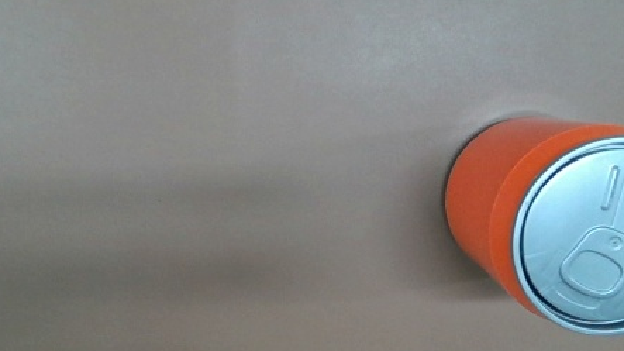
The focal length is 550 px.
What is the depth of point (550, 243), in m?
0.451
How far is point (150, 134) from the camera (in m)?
0.640
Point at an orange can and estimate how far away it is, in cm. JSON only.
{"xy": [590, 219], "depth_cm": 44.5}
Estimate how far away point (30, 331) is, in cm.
69.6
